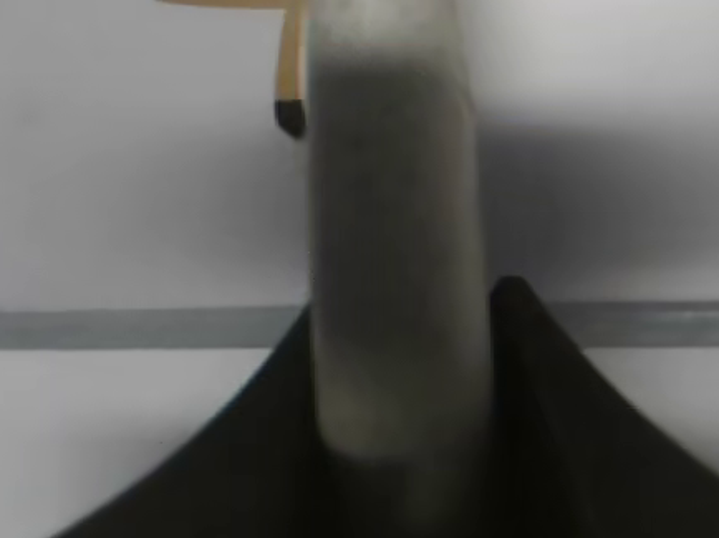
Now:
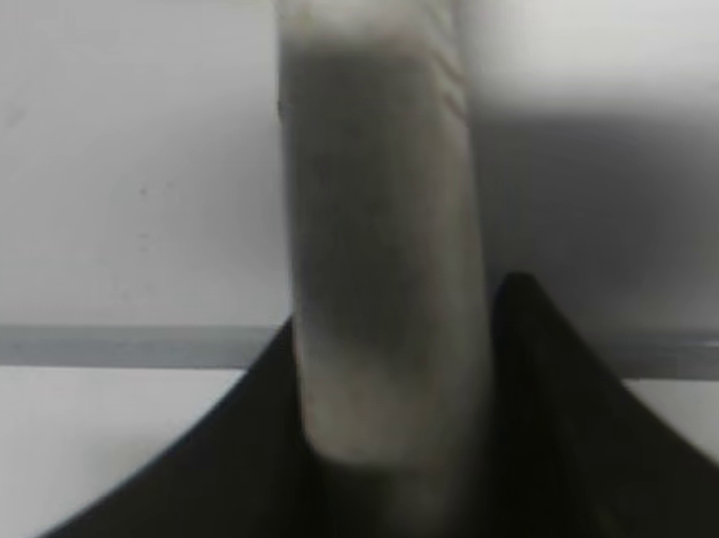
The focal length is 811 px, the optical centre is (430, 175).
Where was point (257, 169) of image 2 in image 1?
[256, 164]
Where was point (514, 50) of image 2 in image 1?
[485, 59]
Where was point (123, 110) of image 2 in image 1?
[133, 111]
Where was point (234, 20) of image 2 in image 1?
[237, 31]
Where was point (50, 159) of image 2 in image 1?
[64, 156]
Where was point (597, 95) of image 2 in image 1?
[556, 98]
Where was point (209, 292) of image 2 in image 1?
[210, 275]
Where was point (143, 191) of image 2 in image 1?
[150, 184]
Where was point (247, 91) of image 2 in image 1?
[248, 94]
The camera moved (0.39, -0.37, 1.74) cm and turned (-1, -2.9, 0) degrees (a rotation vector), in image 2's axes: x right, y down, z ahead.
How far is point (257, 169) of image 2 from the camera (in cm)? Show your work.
Match in image 1: (256, 164)
Lens distortion: small
Without the rotation = (256, 164) rotated by (1, 2.9, 0) degrees = (298, 150)
Disparity in x = 298 − 257 = 41 px
Pixels from centre = 298 − 430 = -132 px
Depth = (focal length × move right − pixels from centre × move ahead) / disparity = (811 × 0.39 − (-132) × 1.74) / 41 = (316.29 − (-229.68)) / 41 = 545.97 / 41 = 13.3 cm
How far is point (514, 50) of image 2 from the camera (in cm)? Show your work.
Match in image 1: (485, 59)
Lens distortion: small
Without the rotation = (485, 59) rotated by (1, 2.9, 0) degrees = (527, 44)
Disparity in x = 527 − 514 = 13 px
Pixels from centre = 527 − 430 = 97 px
Depth = (focal length × move right − pixels from centre × move ahead) / disparity = (811 × 0.39 − 97 × 1.74) / 13 = (316.29 − 168.78) / 13 = 147.51 / 13 = 11.3 cm
